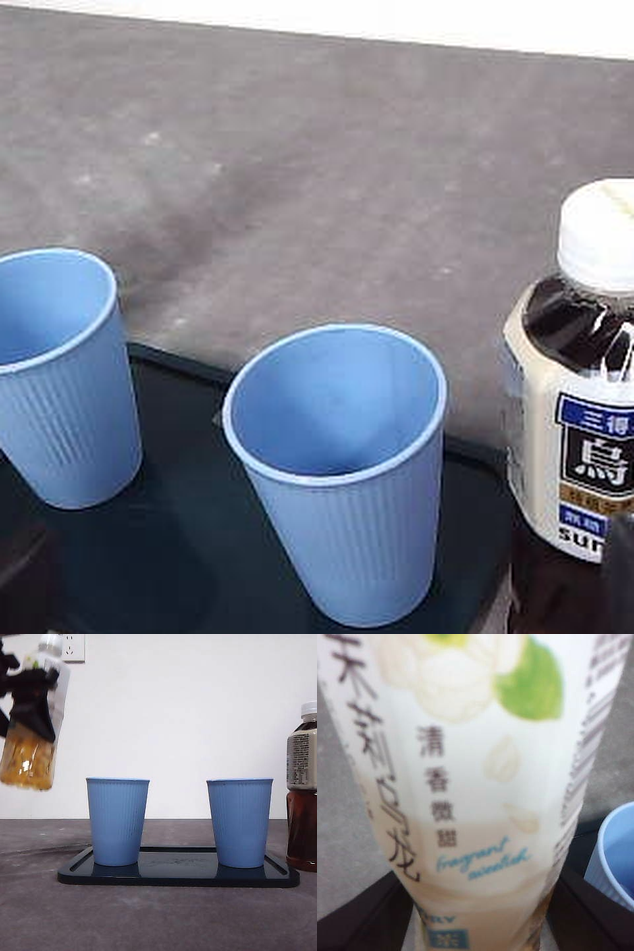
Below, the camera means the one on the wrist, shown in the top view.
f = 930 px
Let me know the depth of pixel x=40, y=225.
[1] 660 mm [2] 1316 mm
[1] 660 mm
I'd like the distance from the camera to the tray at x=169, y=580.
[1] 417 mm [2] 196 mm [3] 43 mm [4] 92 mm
[1] 417 mm
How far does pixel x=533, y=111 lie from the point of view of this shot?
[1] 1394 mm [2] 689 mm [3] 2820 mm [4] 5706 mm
[2] 689 mm
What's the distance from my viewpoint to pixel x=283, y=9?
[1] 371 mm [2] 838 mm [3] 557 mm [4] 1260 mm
[2] 838 mm
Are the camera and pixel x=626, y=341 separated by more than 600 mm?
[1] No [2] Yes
[1] No
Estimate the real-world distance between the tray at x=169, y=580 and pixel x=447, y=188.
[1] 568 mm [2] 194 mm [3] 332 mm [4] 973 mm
[3] 332 mm
